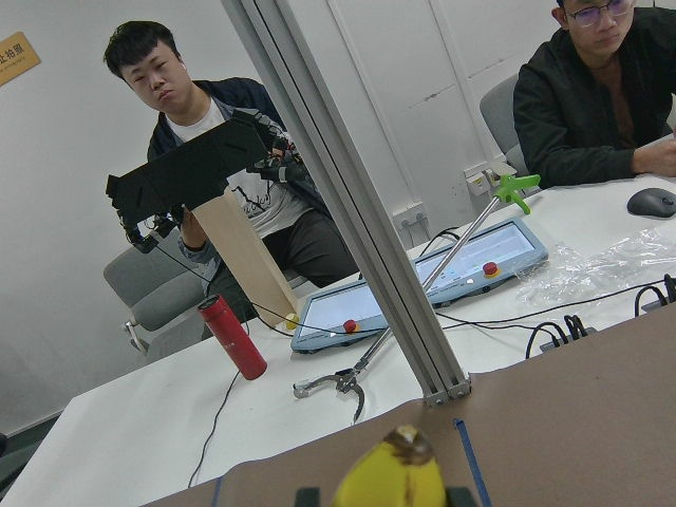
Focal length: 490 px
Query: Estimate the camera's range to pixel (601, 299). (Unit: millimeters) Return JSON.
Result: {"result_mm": 869}
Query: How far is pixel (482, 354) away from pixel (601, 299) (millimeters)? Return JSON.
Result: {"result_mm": 231}
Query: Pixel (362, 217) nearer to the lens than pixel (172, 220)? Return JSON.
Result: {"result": true}
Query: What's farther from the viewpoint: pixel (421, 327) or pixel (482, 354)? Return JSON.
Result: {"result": "pixel (482, 354)"}
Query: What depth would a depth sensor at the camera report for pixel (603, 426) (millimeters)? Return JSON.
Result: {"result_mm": 566}
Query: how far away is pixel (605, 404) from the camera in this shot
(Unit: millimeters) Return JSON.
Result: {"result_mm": 589}
